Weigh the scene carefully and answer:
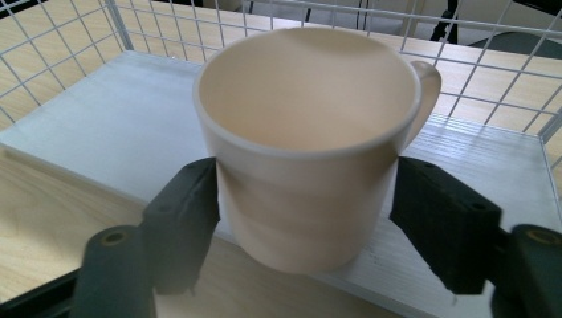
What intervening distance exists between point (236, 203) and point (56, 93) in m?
0.303

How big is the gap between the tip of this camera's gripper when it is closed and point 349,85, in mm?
61

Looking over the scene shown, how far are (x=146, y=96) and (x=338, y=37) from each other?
19.5cm

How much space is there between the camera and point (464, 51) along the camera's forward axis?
32.0 cm

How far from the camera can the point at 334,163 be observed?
74 mm

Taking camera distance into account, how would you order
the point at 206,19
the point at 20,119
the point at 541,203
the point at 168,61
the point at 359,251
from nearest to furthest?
the point at 359,251 → the point at 541,203 → the point at 20,119 → the point at 168,61 → the point at 206,19

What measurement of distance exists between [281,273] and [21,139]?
228 millimetres

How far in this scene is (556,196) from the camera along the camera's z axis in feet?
0.566

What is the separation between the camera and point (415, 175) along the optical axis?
87mm

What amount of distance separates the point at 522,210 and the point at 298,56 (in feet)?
0.521

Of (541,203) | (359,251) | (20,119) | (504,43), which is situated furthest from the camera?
(504,43)

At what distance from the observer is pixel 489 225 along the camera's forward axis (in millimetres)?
68

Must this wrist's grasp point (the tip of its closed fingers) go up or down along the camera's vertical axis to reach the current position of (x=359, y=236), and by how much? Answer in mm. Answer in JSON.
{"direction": "down", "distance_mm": 24}

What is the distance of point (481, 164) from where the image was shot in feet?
0.632

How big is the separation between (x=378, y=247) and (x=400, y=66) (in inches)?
3.82

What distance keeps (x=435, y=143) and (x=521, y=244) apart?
0.523ft

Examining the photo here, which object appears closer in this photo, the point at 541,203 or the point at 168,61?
the point at 541,203

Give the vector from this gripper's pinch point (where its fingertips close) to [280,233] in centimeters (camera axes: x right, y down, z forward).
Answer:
(-0.9, 2.4, 0.6)

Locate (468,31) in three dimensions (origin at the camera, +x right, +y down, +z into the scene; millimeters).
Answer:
(855, -580, 1299)

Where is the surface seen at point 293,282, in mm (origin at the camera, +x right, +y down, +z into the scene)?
(7, 69, 160)

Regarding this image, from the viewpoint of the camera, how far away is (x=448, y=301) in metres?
0.137

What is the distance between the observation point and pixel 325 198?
0.272 ft

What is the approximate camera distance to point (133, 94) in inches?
10.28

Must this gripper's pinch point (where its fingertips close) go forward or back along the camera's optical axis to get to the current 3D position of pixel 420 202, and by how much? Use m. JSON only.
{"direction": "back", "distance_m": 0.027}

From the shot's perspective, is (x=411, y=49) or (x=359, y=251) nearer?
(x=359, y=251)

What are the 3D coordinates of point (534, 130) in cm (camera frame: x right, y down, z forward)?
(20.0, -2.2, 22.5)
